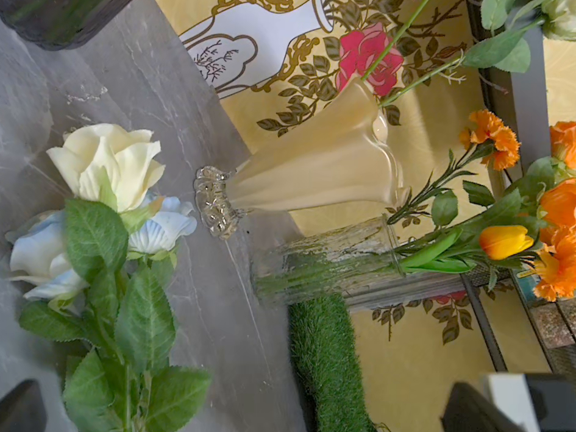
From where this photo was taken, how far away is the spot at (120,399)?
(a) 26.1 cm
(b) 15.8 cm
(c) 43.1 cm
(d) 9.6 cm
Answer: (a) 26.1 cm
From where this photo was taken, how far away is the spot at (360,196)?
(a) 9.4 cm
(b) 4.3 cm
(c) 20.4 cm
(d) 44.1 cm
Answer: (d) 44.1 cm
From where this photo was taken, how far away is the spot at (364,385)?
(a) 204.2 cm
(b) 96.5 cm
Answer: (b) 96.5 cm
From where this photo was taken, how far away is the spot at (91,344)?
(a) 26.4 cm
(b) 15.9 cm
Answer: (a) 26.4 cm
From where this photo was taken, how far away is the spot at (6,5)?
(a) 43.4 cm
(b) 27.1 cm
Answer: (b) 27.1 cm
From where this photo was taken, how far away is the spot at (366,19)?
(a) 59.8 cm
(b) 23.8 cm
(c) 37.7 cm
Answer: (a) 59.8 cm
